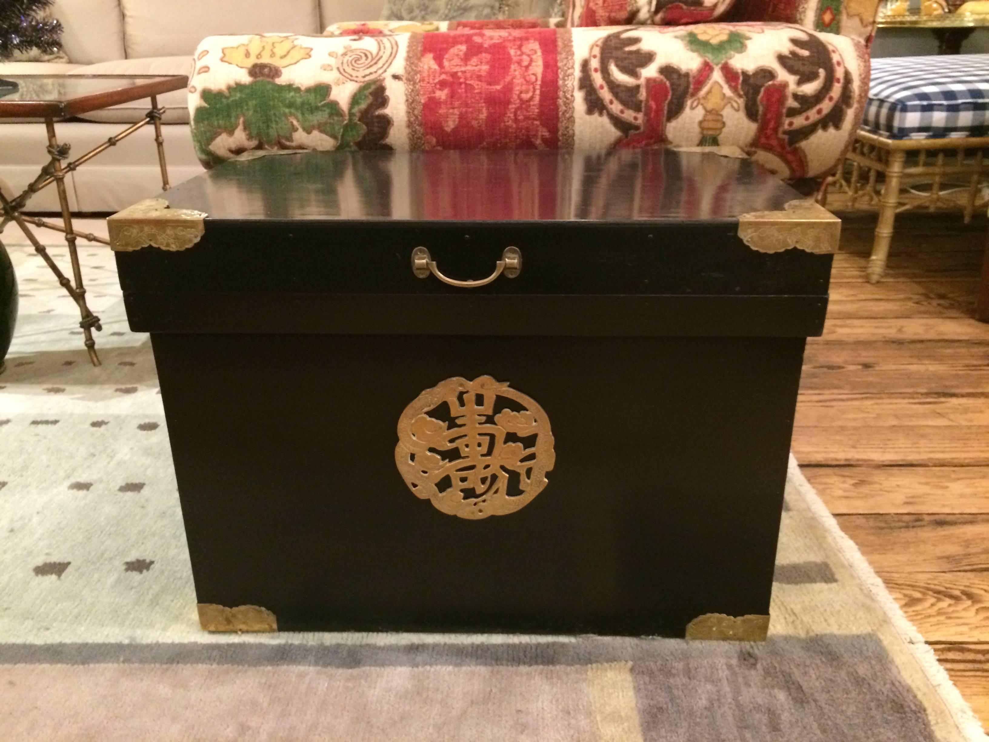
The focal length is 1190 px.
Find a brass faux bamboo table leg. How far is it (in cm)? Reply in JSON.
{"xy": [72, 249], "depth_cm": 193.2}
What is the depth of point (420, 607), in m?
1.32
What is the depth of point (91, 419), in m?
1.80
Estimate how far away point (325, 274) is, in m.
1.16
